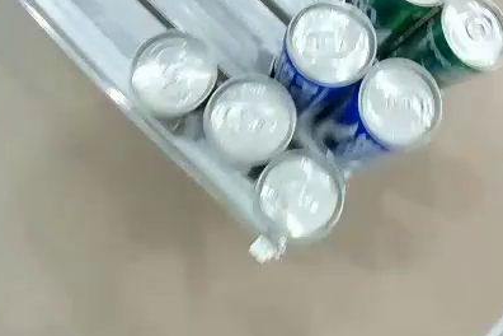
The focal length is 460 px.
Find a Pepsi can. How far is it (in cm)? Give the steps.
Location: (391, 113)
Edge pixels: (356, 90), (414, 145)
Span in pixels = √((414 - 356)² + (145 - 90)²) = 80 px
True span ≈ 4.6 cm
Distance from the camera = focal length · true span / span in pixels = 460 · 4.6 / 80 = 26.4 cm
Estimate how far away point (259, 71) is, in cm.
37.0
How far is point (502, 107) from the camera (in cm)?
42.1
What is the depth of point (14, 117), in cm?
33.7
